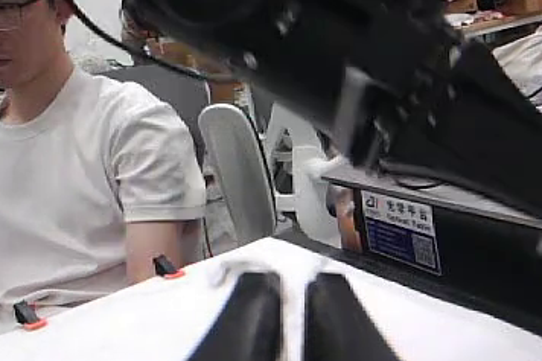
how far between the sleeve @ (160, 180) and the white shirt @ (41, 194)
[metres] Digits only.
0.157
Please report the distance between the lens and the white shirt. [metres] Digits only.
0.962
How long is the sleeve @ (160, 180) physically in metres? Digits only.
0.163
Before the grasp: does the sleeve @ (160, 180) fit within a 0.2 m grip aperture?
Yes.
